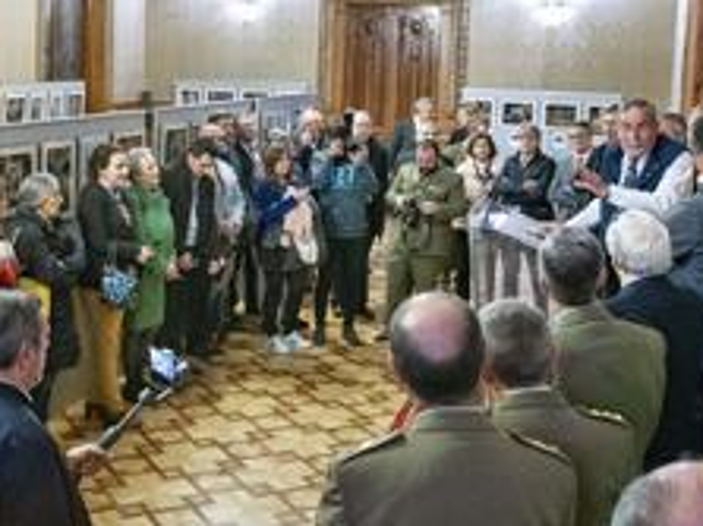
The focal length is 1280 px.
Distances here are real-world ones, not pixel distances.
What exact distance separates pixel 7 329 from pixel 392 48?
12355mm

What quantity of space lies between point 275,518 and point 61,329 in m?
1.53

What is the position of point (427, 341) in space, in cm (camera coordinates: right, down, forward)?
(15, 16, 261)

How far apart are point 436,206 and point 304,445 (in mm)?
2606

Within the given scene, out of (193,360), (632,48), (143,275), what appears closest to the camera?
(143,275)

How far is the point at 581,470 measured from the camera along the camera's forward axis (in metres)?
3.04

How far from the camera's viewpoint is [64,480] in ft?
9.82

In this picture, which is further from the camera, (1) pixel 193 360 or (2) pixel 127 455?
(1) pixel 193 360

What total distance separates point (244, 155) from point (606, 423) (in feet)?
22.2

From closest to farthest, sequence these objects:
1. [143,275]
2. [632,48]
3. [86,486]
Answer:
[86,486]
[143,275]
[632,48]

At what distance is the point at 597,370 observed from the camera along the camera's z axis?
3.71 metres

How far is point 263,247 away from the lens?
959 cm

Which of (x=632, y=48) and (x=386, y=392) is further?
(x=632, y=48)

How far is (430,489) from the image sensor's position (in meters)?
2.51

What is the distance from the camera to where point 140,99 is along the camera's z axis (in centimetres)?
1536

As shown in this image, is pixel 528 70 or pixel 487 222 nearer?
pixel 487 222

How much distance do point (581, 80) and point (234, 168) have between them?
5.94 m

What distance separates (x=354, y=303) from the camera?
10.3m

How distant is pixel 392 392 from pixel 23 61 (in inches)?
247

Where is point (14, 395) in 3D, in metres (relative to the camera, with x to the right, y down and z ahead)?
(-0.81, 0.32, 3.00)

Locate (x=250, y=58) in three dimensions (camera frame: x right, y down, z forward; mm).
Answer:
(-1216, -2433, 15215)

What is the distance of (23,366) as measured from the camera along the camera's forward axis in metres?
3.02

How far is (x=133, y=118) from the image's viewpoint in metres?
8.48
